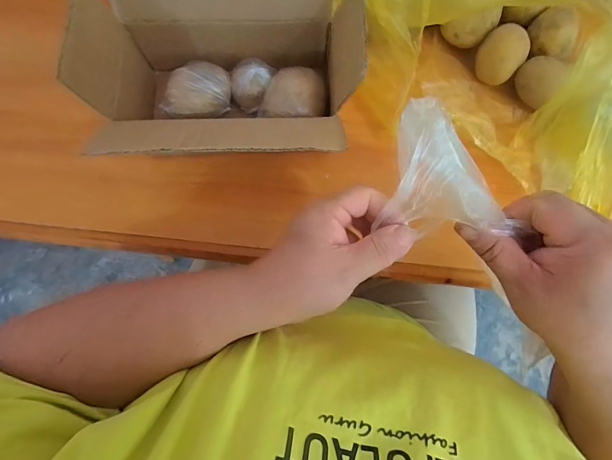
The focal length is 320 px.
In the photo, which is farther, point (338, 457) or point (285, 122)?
point (285, 122)

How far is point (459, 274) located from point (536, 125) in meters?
0.175

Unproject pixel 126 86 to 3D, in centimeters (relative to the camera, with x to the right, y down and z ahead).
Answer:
(-17.6, -14.1, 31.3)

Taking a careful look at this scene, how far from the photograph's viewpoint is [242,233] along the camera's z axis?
341 mm

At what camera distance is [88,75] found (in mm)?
258

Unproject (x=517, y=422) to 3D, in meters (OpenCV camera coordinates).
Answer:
(0.131, 0.119, 0.205)

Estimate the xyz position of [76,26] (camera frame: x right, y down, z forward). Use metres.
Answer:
(-0.179, -0.159, 0.248)

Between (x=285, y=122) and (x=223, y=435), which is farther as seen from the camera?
(x=285, y=122)

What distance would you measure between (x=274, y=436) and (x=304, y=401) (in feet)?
0.085

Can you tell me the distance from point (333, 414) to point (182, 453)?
8.0cm

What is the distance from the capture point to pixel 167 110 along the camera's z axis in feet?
1.019

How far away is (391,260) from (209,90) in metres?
0.257

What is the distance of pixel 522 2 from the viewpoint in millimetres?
223

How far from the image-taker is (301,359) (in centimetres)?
22.0

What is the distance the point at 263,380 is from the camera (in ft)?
0.654

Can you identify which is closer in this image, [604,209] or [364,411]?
[364,411]

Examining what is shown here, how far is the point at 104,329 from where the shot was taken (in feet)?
0.695

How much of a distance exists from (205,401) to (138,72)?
1.076ft

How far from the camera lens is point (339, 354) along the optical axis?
0.762 ft

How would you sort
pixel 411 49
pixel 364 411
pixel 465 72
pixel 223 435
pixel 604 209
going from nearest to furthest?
pixel 223 435
pixel 364 411
pixel 604 209
pixel 411 49
pixel 465 72

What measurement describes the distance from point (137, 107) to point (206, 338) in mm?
258

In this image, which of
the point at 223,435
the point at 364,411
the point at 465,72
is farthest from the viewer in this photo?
the point at 465,72

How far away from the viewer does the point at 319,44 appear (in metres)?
0.339
